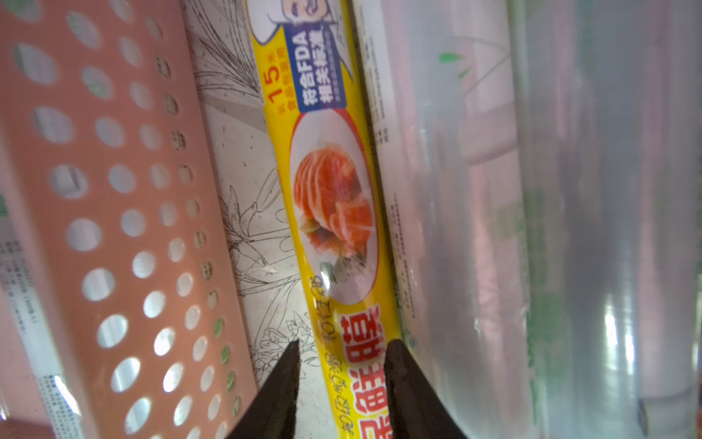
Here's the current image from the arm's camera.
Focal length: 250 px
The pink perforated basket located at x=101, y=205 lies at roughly 3.0 inches from the camera.
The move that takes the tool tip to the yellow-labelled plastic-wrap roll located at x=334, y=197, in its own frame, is 0.2 inches left, 2.1 inches up and 0.8 inches forward.
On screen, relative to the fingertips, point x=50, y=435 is lower.
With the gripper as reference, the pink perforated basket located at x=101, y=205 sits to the left.
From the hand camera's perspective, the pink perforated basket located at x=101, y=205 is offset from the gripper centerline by 2.2 inches up.
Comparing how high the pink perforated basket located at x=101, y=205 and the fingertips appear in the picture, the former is higher.
